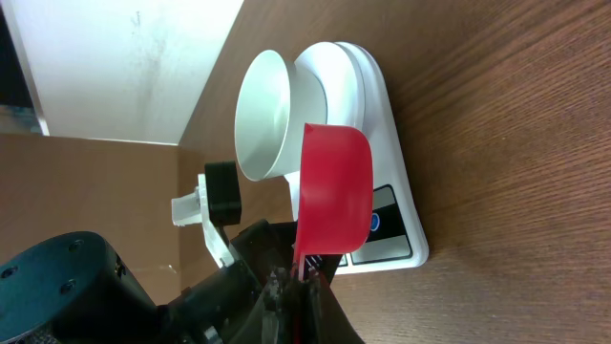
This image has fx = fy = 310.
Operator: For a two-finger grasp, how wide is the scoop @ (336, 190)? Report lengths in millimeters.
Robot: 25 mm
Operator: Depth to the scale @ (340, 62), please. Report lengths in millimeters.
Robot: 266 mm
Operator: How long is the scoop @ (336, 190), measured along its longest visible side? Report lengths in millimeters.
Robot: 48 mm
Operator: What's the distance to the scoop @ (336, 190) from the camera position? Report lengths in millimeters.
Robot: 108 mm
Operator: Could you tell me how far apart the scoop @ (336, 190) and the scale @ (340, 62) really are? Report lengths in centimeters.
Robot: 18.9 cm
